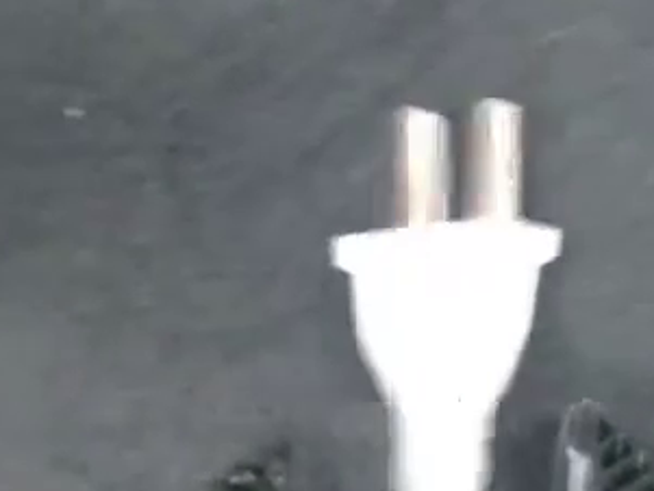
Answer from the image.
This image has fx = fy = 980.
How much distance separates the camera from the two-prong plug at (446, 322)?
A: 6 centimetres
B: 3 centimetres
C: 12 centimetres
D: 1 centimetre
C
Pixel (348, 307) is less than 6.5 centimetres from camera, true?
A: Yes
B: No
B
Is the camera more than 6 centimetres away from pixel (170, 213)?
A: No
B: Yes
B
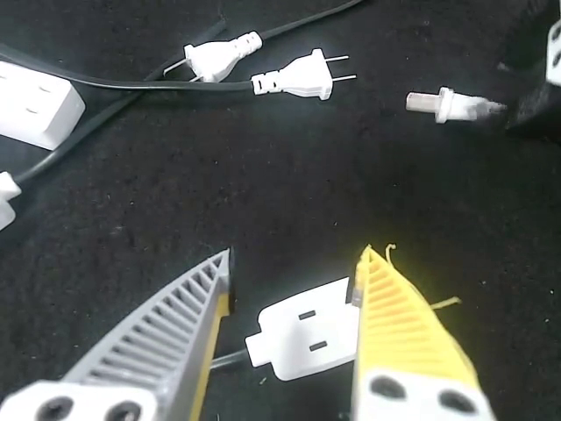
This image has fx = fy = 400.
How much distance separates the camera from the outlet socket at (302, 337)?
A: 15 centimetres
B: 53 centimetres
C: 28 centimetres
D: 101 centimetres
A
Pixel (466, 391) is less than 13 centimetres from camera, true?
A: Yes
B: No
A
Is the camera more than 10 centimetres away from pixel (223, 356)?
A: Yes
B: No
A
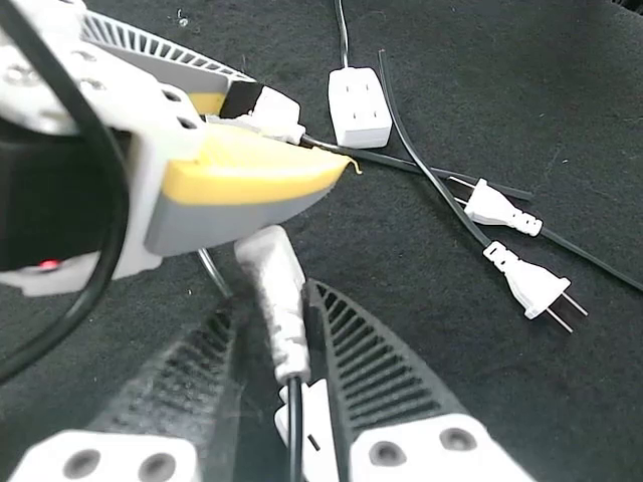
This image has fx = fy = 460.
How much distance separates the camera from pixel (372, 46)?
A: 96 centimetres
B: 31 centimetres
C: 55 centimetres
B
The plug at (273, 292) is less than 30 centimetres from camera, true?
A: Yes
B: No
A
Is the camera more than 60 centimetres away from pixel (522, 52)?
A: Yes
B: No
B
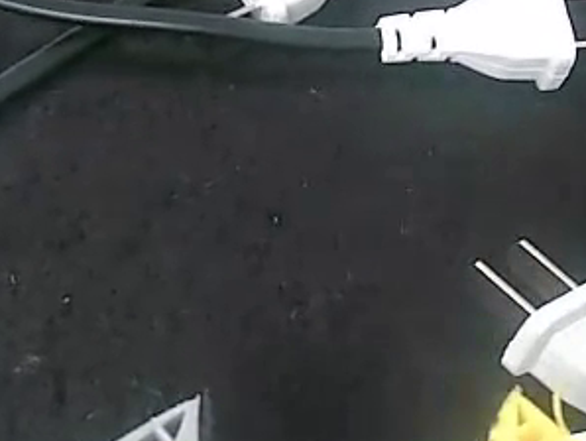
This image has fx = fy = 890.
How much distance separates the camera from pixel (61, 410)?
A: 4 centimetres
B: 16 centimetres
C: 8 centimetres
B
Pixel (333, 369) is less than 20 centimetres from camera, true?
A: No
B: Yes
B
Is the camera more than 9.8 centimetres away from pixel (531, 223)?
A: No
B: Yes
B
